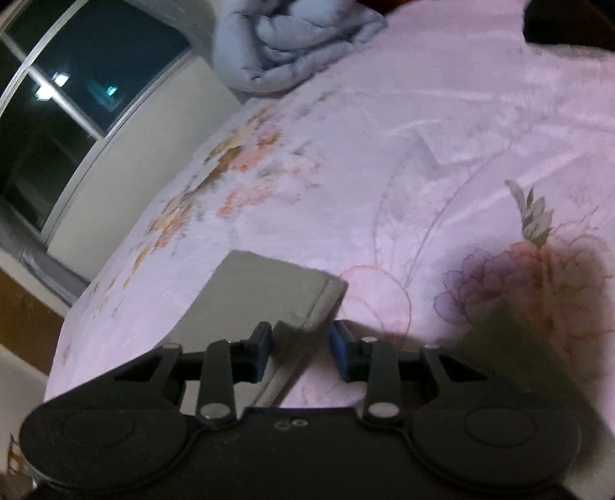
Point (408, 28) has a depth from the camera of 44.9 cm.
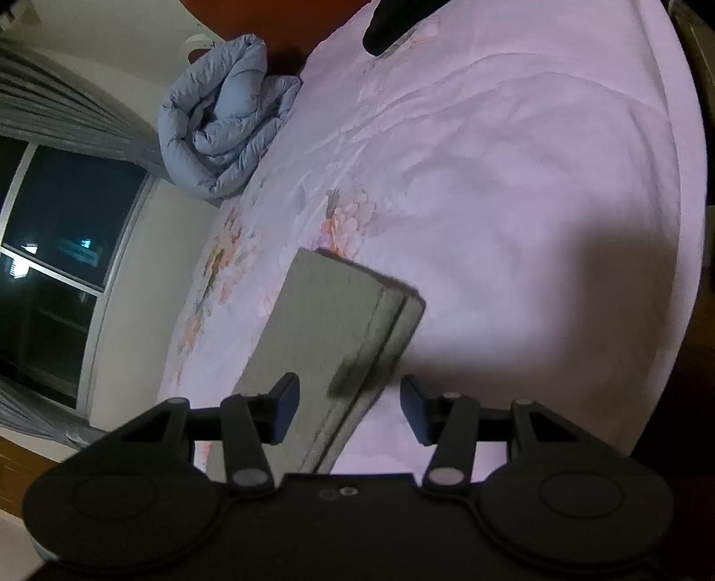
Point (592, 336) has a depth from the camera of 9.5 cm.
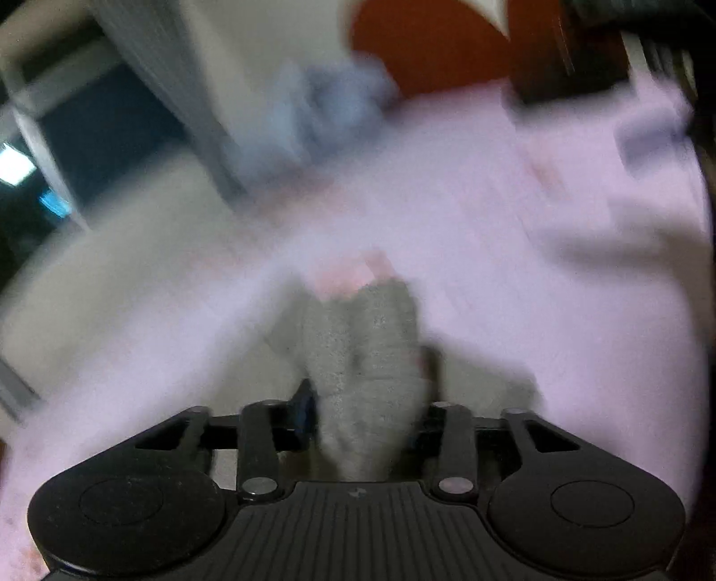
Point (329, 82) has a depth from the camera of 83.6 cm.
